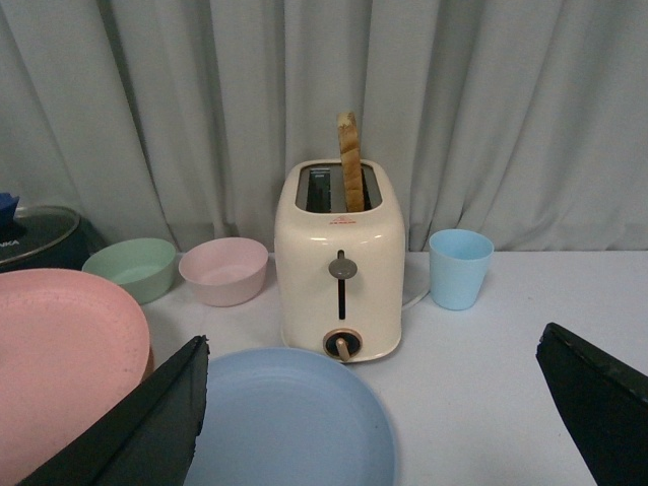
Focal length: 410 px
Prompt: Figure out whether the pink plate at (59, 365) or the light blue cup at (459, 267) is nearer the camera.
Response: The pink plate

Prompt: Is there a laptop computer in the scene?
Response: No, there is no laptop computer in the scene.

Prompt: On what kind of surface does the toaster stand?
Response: A white tabletop

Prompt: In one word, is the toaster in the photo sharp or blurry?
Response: Sharp

